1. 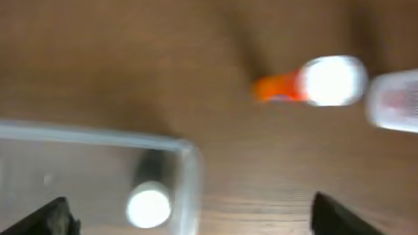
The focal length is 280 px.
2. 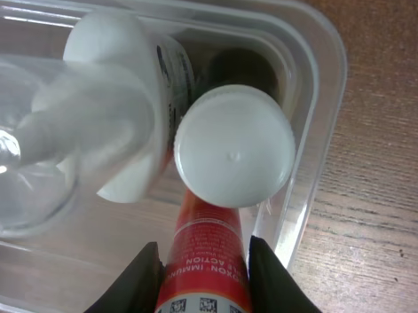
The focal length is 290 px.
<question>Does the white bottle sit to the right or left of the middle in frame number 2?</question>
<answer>left</answer>
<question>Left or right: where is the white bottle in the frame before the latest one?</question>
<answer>right</answer>
